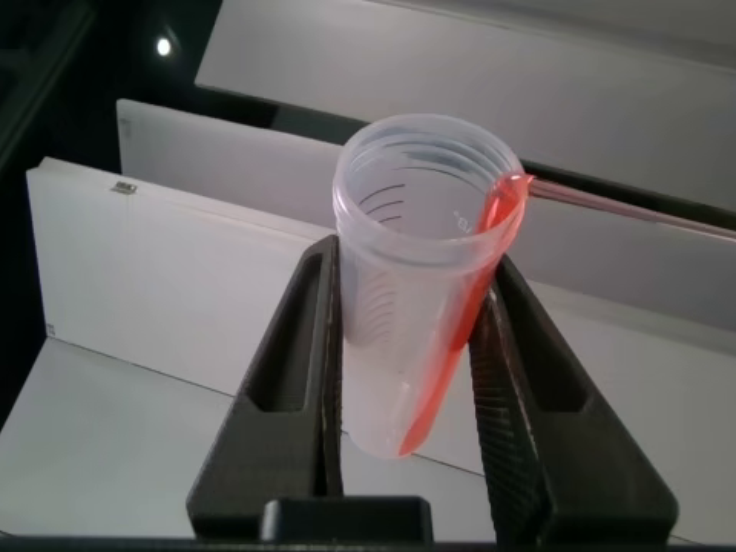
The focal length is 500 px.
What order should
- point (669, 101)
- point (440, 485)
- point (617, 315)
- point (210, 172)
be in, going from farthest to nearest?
1. point (669, 101)
2. point (210, 172)
3. point (440, 485)
4. point (617, 315)

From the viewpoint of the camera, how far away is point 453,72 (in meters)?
1.506

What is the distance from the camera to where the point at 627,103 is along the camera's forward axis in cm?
145.1

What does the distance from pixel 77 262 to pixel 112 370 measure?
0.858ft

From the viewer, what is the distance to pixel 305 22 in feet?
5.087

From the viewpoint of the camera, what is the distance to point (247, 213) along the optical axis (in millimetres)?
920

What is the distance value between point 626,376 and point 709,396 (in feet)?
0.429

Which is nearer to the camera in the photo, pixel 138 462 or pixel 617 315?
pixel 617 315

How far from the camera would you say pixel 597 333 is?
83.5cm

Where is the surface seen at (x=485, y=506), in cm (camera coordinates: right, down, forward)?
(23.0, 45.5, 98.2)

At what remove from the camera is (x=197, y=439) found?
1059 mm

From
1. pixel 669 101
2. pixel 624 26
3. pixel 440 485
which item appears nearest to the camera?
pixel 440 485

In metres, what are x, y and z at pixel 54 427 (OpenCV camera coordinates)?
(-0.706, 0.340, 1.086)

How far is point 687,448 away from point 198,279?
3.101ft

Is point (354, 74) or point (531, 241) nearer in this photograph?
point (531, 241)

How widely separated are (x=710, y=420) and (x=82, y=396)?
1254 mm

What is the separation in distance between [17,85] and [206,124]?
5.860ft

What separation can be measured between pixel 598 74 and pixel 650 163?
300 millimetres

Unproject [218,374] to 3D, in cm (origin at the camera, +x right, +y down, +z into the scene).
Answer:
(-32.5, 21.4, 106.5)

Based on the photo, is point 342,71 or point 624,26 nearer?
point 342,71

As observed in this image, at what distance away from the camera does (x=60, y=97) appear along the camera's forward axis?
231.4 centimetres

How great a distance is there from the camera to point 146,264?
0.987 meters

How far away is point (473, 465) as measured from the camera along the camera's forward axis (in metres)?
0.996
